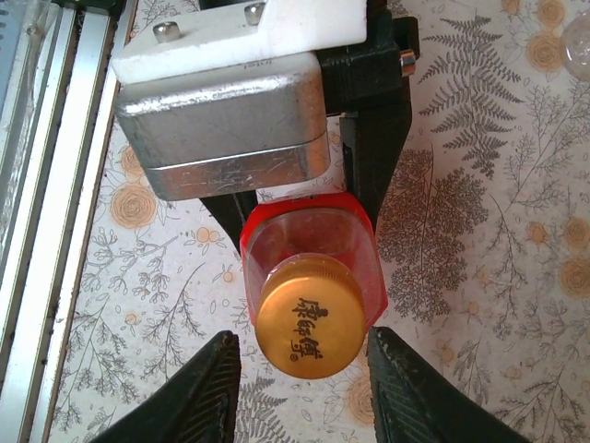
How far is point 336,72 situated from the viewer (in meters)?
0.071

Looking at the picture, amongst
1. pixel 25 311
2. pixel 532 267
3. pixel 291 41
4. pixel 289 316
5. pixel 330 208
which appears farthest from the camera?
pixel 532 267

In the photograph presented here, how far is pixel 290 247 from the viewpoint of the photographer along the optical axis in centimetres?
12.9

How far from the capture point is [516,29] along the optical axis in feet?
1.119

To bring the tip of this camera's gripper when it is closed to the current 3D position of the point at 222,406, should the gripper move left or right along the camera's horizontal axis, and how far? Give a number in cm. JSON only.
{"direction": "left", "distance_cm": 1.8}

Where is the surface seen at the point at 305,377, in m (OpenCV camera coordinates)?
(0.002, 0.041, 0.096)

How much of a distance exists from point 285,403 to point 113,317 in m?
0.163

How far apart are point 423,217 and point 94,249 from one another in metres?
0.289

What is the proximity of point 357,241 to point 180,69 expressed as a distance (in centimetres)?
8.8

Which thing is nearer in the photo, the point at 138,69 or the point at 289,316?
the point at 138,69

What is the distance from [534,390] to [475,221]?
0.159 m

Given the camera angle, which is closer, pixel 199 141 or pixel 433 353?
pixel 199 141

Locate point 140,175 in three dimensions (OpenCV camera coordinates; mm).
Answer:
(-136, -43, 312)

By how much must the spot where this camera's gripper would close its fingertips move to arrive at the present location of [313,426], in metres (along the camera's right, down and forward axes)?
(0.013, 0.140, 0.208)

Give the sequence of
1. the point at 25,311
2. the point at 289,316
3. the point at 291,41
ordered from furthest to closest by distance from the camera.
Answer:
the point at 25,311
the point at 289,316
the point at 291,41

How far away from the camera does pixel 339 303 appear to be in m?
0.092

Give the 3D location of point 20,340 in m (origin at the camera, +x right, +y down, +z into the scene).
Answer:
(-0.227, 0.095, 0.292)

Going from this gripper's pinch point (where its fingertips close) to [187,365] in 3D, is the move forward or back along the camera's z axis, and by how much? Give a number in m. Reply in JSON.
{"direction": "back", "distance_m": 0.025}

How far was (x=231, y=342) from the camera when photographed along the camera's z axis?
8.6 cm

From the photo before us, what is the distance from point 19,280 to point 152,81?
31.5cm

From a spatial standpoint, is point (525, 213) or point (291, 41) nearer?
point (291, 41)

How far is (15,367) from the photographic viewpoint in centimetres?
29.0

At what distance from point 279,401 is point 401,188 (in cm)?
21.4

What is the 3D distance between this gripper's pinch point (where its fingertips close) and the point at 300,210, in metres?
0.055

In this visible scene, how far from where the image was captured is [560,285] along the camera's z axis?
32.5 cm

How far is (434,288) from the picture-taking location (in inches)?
12.53

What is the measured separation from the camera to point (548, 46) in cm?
34.2
